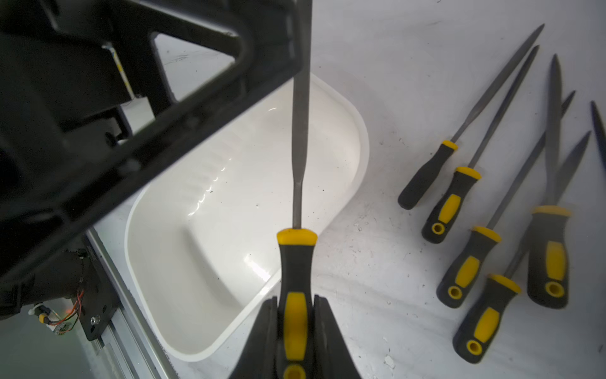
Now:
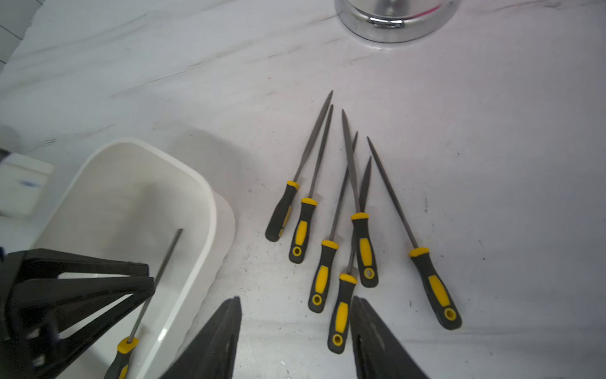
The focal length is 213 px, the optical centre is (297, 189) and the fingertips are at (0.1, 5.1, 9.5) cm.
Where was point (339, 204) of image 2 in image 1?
[514, 186]
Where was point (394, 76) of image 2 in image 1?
out of view
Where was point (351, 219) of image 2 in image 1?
[533, 210]
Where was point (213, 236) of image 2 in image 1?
[354, 180]
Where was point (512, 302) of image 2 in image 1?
out of view
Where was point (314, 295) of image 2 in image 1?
[452, 286]
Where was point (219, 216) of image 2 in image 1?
[366, 161]
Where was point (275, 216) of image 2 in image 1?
[416, 179]
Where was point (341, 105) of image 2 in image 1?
[553, 48]
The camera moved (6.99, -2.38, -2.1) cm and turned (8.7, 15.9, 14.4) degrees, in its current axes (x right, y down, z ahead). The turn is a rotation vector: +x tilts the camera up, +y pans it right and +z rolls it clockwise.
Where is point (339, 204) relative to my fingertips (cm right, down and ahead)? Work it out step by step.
Same point in image 1: (514, 186)
Lens distortion: small
Without the rotation = (514, 186) rotated by (-8.7, -15.9, -14.4) degrees = (415, 179)
Disparity in x = 415 − 339 = 76 px
Pixels from centre = 415 − 297 = 118 px
Depth = (focal length × move right − pixels from centre × move ahead) / disparity = (213 × 6.99 − 118 × (-2.1)) / 76 = (1488.87 − (-247.8)) / 76 = 1736.67 / 76 = 22.9 cm
Right of the camera = (x − centre x) × depth / focal length = (339 − 297) × 22.9 / 213 = 4.5 cm
Down from the camera = (y − centre y) × depth / focal length = (204 − 189) × 22.9 / 213 = 1.6 cm
From the fingertips = (right, down, depth) − fingertips = (4.5, 1.6, 22.9) − (0.1, 5.1, 9.5) = (4.4, -3.5, 13.4) cm
Would the fingertips close on that exact spot? no
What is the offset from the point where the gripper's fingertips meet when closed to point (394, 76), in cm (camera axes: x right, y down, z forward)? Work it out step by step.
Same point in image 1: out of view, so can't triangulate
Estimated depth ≈ 25.8 cm
Right of the camera ≈ 11.8 cm
Down from the camera ≈ -12.7 cm
From the fingertips = (right, down, depth) − fingertips = (11.8, -12.7, 25.8) − (0.1, 5.1, 9.5) = (11.7, -17.8, 16.3) cm
Would the fingertips close on that exact spot? no
